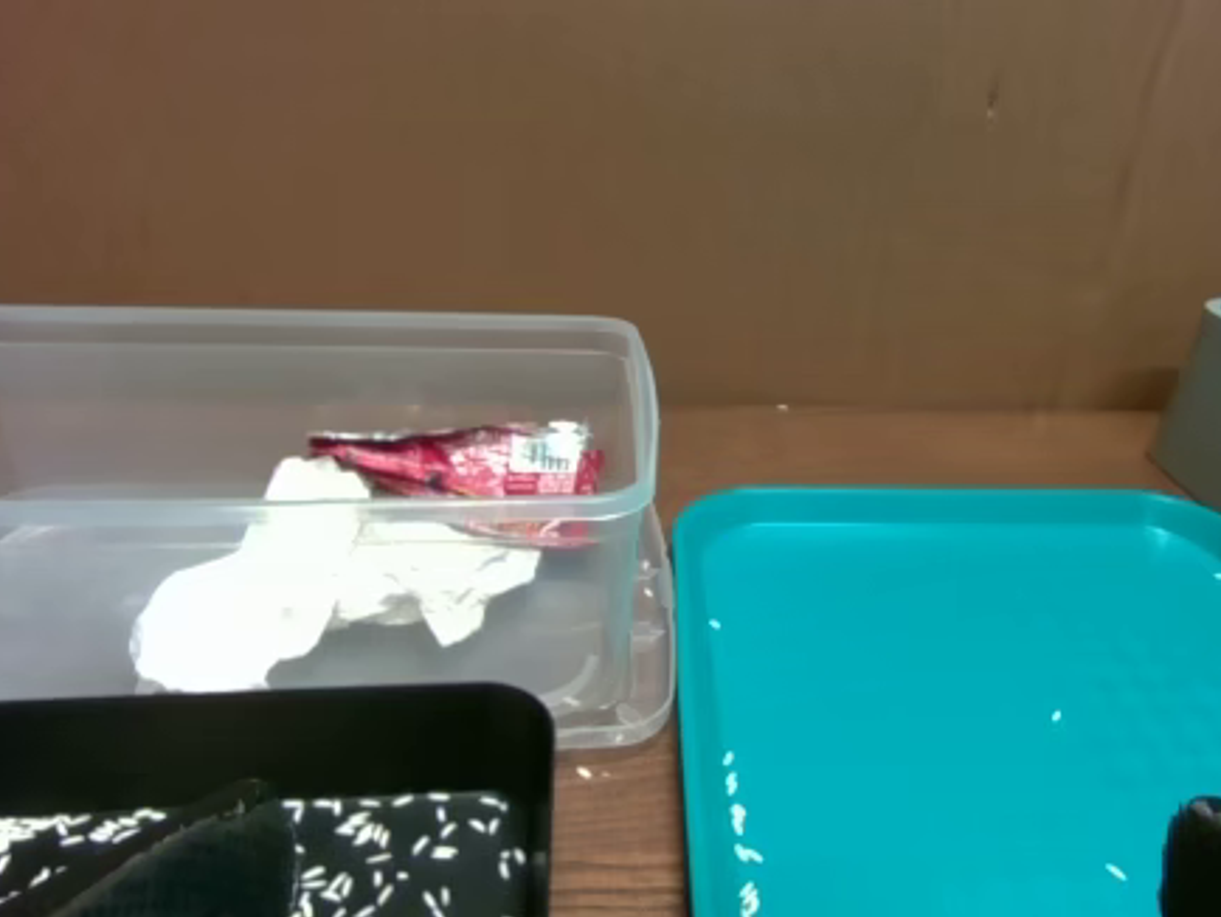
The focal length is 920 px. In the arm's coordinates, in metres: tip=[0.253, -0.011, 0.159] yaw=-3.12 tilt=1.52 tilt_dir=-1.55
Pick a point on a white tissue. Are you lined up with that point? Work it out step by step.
White tissue: pixel (324, 572)
Spot straight below the gripper: below the image
Gap right in the image ~ -0.124 m
Gap up in the image ~ 0.179 m
Image right, in the arm's axes = (cos(yaw), sin(yaw)) = (cos(-3.12), sin(-3.12)) = (-1.000, -0.022)
Image up, in the arm's axes = (-sin(yaw), cos(yaw)) = (0.022, -1.000)
Move = gap right * image right + gap up * image up = -0.124 * (-1.000, -0.022) + 0.179 * (0.022, -1.000) = (0.128, -0.176) m
New position = tip + move = (0.253, -0.011) + (0.128, -0.176) = (0.381, -0.187) m
Distance to move = sqrt(0.128**2 + (-0.176)**2) = 0.218 m
Lined up (within 0.02 m)? 0.218 >= 0.02, so no
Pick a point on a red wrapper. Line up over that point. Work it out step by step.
Red wrapper: pixel (488, 462)
Spot straight below the gripper: below the image
Gap right in the image ~ -0.111 m
Gap up in the image ~ 0.337 m
Image right, in the arm's axes = (cos(yaw), sin(yaw)) = (cos(-3.12), sin(-3.12)) = (-1.000, -0.022)
Image up, in the arm's axes = (-sin(yaw), cos(yaw)) = (0.022, -1.000)
Move = gap right * image right + gap up * image up = -0.111 * (-1.000, -0.022) + 0.337 * (0.022, -1.000) = (0.118, -0.335) m
New position = tip + move = (0.253, -0.011) + (0.118, -0.335) = (0.371, -0.346) m
Distance to move = sqrt(0.118**2 + (-0.335)**2) = 0.355 m
Lined up before the move (within 0.02 m)? 0.355 >= 0.02, so no
